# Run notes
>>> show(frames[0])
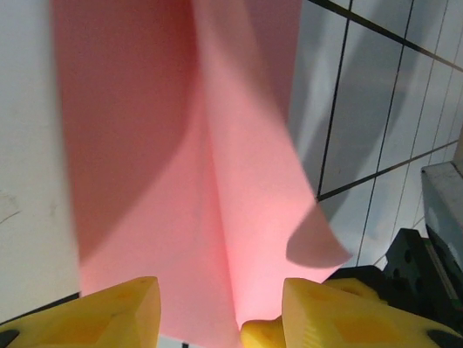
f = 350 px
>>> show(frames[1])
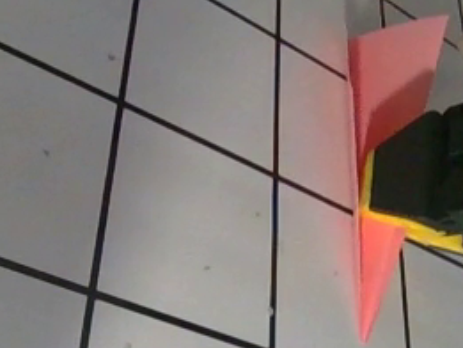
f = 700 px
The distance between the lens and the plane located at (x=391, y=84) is 18 inches.
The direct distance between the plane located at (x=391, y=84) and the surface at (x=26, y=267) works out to 11 inches.
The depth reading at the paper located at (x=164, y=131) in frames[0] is 4 inches.
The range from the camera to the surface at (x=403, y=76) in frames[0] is 11 inches.
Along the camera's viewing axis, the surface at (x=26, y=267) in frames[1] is 11 inches out.
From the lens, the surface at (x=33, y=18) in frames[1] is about 13 inches away.
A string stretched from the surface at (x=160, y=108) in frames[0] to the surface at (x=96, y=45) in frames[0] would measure 1 inch.
